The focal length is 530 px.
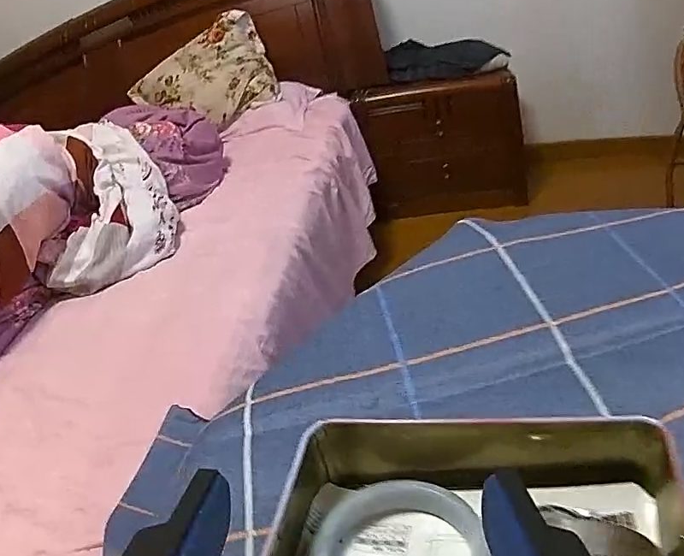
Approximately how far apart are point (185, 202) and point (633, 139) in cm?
180.6

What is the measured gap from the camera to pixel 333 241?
106.1 cm

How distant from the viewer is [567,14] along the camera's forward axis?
171.3 centimetres

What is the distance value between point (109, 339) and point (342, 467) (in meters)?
0.585

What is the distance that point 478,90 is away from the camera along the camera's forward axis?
1.548 m

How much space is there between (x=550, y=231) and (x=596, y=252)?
0.140 ft

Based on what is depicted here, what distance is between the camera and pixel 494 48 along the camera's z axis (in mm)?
1680

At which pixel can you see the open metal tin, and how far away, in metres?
(674, 487), 0.149 metres

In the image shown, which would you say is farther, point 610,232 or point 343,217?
point 343,217

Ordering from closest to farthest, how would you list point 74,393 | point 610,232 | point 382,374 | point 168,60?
1. point 382,374
2. point 610,232
3. point 74,393
4. point 168,60

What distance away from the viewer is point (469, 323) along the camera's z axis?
0.307m

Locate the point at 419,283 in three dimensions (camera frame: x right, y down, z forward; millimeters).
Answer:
(52, 3, 350)

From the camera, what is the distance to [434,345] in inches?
11.80

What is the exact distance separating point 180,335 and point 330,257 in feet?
1.373

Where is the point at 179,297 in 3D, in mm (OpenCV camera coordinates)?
(-241, 25, 760)

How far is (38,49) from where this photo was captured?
1.786 meters

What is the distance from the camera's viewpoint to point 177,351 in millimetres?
636

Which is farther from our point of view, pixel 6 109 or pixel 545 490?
pixel 6 109
